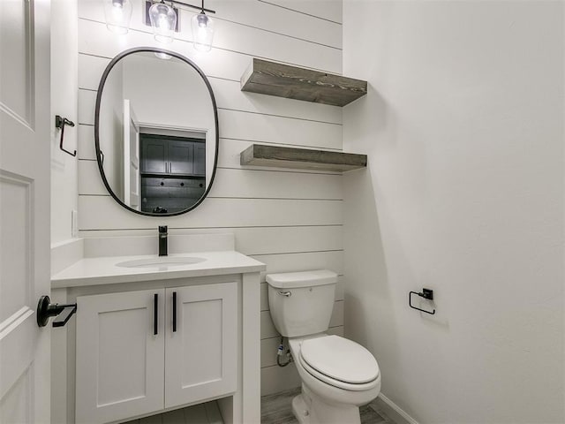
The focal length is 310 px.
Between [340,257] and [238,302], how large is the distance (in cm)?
99

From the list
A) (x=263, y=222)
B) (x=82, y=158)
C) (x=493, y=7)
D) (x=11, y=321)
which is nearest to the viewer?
(x=11, y=321)

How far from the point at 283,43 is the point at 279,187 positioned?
96 cm

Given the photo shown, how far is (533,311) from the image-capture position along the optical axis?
109cm

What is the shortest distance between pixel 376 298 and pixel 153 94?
5.77 ft

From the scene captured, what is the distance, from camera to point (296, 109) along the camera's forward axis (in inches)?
81.0

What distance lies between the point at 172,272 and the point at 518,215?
4.38 feet

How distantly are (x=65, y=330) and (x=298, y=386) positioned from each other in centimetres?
145

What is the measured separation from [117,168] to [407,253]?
1.61m

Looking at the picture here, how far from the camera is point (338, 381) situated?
1303 millimetres

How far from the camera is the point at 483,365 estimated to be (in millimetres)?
1260

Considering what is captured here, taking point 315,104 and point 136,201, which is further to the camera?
point 315,104

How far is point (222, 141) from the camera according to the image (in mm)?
1869

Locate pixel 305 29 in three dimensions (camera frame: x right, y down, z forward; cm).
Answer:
(15, -124, 209)

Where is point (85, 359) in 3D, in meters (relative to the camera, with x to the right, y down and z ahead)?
(-0.74, 0.55, 1.15)

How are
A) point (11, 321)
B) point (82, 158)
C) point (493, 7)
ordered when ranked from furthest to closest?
1. point (82, 158)
2. point (493, 7)
3. point (11, 321)

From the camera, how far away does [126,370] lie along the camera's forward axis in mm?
1211

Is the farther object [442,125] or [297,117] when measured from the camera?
[297,117]

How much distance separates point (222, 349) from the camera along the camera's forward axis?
1.35 meters

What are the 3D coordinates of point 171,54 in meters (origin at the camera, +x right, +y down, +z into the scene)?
(-0.63, -0.89, 1.74)

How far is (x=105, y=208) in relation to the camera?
1.62 meters

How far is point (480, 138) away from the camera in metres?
1.26

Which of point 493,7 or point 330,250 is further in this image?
point 330,250
